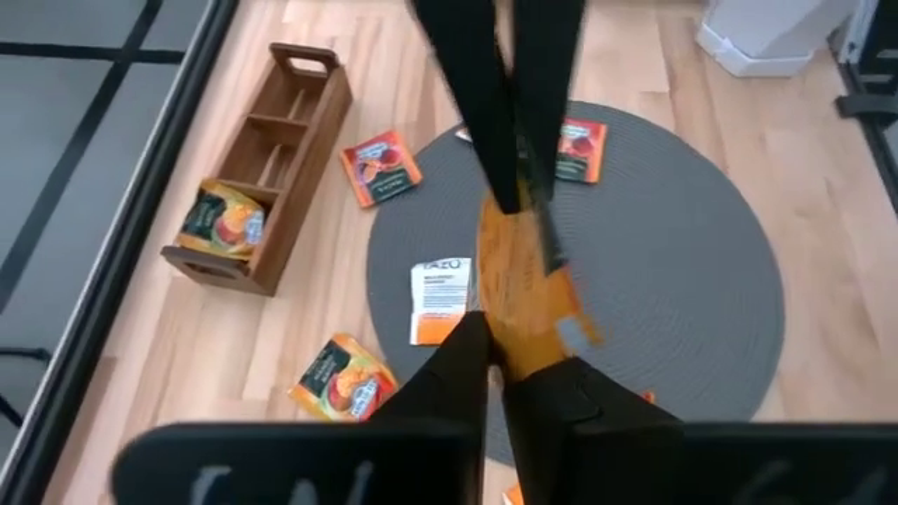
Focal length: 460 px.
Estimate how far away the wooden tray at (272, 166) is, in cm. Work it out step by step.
True size ≈ 8.7 cm
Edge pixels: (229, 147), (313, 192)
Apparent size = sqrt((313 - 229)^2 + (192 - 147)^2) = 95 px
Depth = focal length * true size / apparent size = 460 * 8.7 / 95 = 42.1 cm
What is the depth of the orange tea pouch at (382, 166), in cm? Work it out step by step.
True size ≈ 6.5 cm
Edge pixels: (351, 180), (410, 155)
Apparent size = sqrt((410 - 351)^2 + (180 - 155)^2) = 64 px
Depth = focal length * true size / apparent size = 460 * 6.5 / 64 = 46.7 cm
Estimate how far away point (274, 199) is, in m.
0.405
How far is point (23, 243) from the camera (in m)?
1.393
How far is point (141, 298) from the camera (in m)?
0.410
